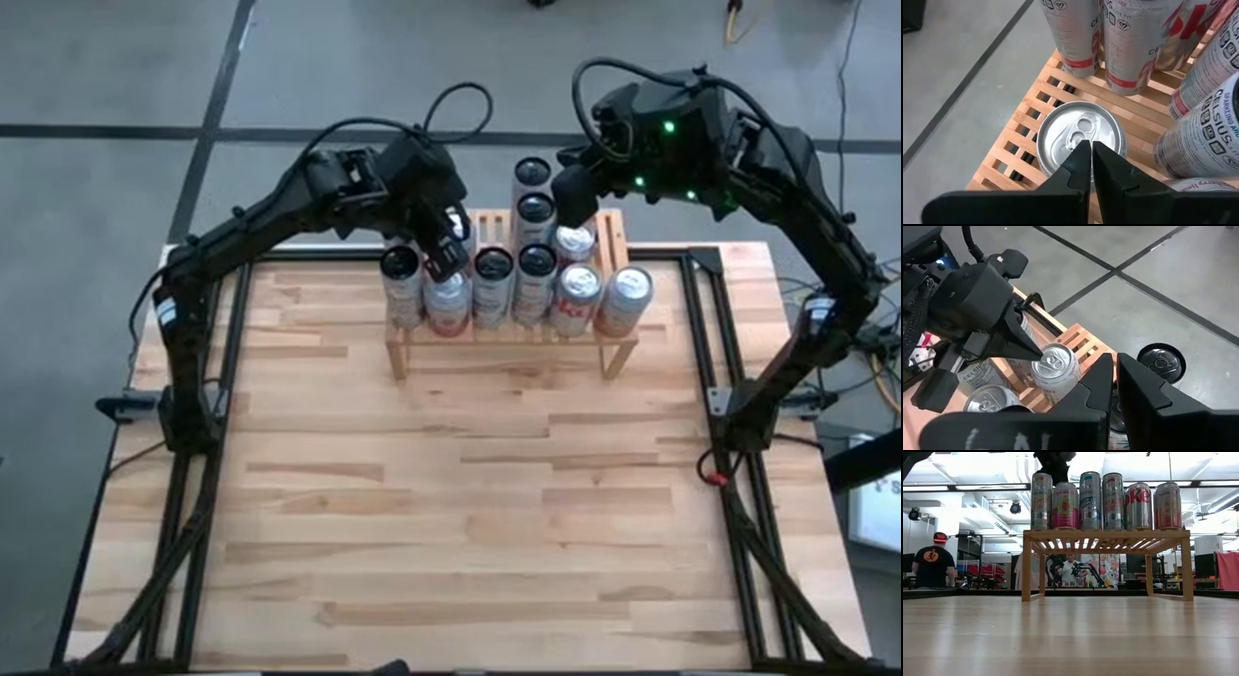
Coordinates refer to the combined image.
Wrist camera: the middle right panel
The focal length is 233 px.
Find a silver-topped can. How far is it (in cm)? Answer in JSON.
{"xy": [1054, 368], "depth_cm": 30.1}
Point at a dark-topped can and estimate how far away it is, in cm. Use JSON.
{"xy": [1161, 363], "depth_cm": 26.0}
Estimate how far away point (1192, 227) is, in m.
2.58
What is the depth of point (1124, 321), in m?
1.79
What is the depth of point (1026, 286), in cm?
215.4
